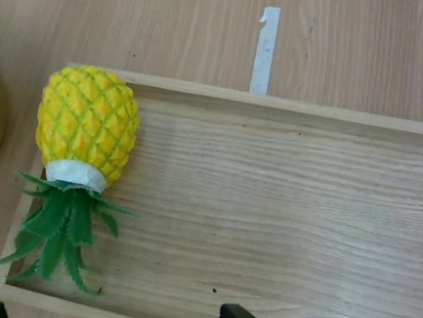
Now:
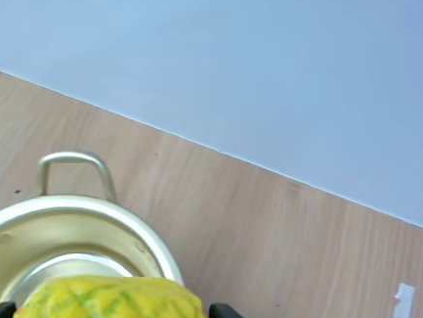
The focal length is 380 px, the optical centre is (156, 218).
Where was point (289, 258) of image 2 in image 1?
[144, 9]
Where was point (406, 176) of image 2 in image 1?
out of view
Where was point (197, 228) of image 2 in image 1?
[44, 2]
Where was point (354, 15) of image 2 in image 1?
out of view
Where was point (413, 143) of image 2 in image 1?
out of view
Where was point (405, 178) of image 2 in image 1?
out of view
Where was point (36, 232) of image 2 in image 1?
out of view
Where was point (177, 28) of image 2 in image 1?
out of view
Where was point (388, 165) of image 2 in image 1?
out of view
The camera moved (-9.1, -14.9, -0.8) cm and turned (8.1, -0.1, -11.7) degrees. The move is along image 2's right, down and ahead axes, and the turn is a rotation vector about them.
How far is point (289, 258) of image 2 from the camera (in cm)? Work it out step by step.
Match in image 1: (144, 9)
Lens distortion: small
Without the rotation = (144, 9) rotated by (-8.1, 0.1, 11.7) degrees = (180, 76)
Parallax in y = 76 - 258 = -182 px
Pixels from centre = 76 - 218 = -142 px
Depth = (focal length × move down - pixels from centre × move ahead) / parallax = (380 × (-14.9) - (-142) × (-0.8)) / (-182) = (-5662 - 113.6) / (-182) = -5775.6 / (-182) = 31.7 cm
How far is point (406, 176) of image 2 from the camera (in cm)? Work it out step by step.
Match in image 1: out of view, so can't triangulate
Depth ≈ 29.2 cm
